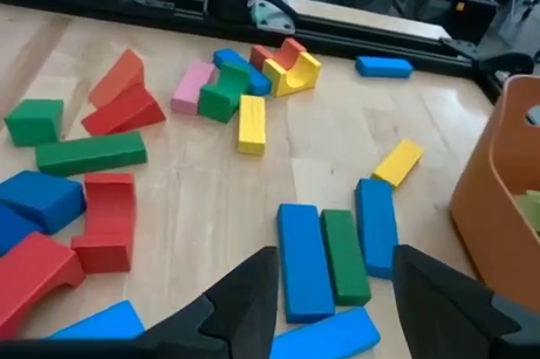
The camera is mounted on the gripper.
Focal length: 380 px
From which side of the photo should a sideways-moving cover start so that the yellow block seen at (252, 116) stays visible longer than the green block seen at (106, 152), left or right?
left
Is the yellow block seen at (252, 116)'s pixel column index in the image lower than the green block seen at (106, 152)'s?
no
